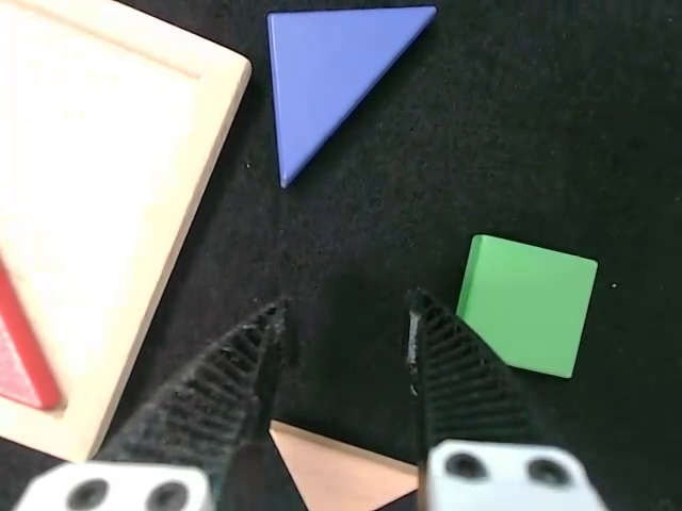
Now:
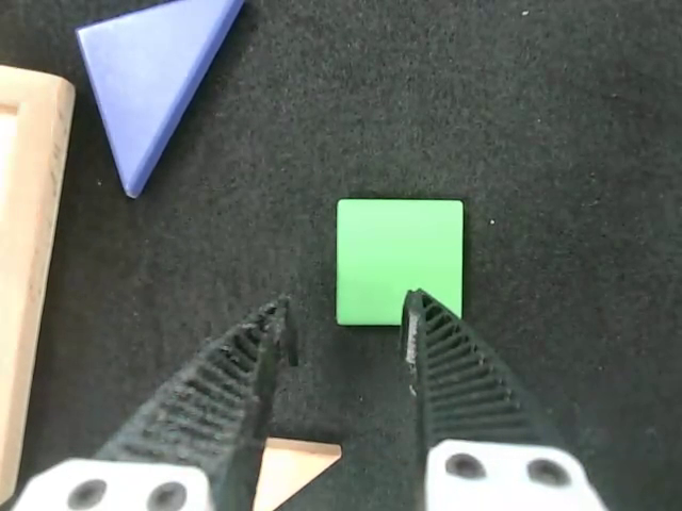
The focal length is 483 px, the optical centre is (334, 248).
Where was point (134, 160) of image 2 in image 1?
[295, 152]
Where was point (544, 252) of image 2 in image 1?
[657, 324]
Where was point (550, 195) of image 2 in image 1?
[674, 271]
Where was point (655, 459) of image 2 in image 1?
out of view
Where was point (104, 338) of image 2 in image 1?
[222, 317]
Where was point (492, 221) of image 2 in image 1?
[614, 285]
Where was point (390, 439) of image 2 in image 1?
hidden
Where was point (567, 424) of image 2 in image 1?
[642, 490]
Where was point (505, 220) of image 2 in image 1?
[629, 288]
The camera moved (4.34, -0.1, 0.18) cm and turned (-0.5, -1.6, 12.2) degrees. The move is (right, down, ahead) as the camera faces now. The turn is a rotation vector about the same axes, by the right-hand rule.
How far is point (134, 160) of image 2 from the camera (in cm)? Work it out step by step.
In image 1: (295, 152)
Lens distortion: small
Corrected for the turn = (295, 152) rotated by (0.5, 1.6, -12.2) degrees = (289, 157)
Shift in x = 289 - 134 = 155 px
Pixels from centre = 289 - 334 = -45 px
Depth = (focal length * move right - pixels from centre * move ahead) / shift = (483 * 4.34 - (-45) * 0.18) / 155 = (2096.22 - (-8.1)) / 155 = 2104.32 / 155 = 13.6 cm
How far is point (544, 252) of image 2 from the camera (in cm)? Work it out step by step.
In image 1: (657, 324)
Lens distortion: small
Corrected for the turn = (657, 324) rotated by (0.5, 1.6, -12.2) degrees = (685, 248)
Shift in x = 685 - 544 = 141 px
Pixels from centre = 685 - 334 = 351 px
Depth = (focal length * move right - pixels from centre * move ahead) / shift = (483 * 4.34 - 351 * 0.18) / 141 = (2096.22 - 63.18) / 141 = 2033.04 / 141 = 14.4 cm
